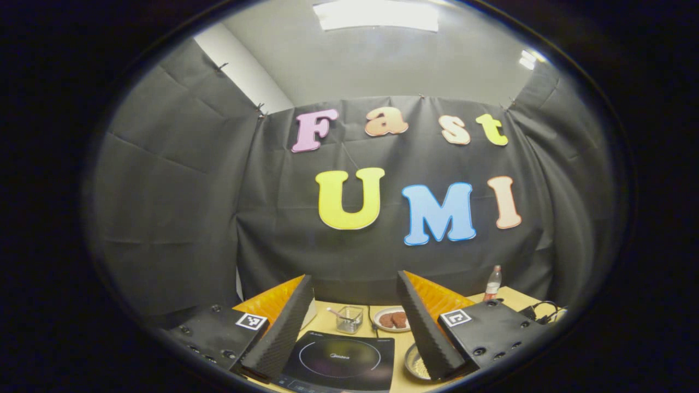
Of the spot at pixel <252, 104> and the spot at pixel <325, 91>, the one farther from the camera is the spot at pixel <325, 91>.
Of the spot at pixel <255, 184> and the spot at pixel <348, 221>, the one farther from the camera is the spot at pixel <255, 184>.
The z-distance from the camera to the spot at pixel <244, 135> is 1.014 metres.
The distance from the camera to the spot at pixel <305, 125> is 1.068 metres.
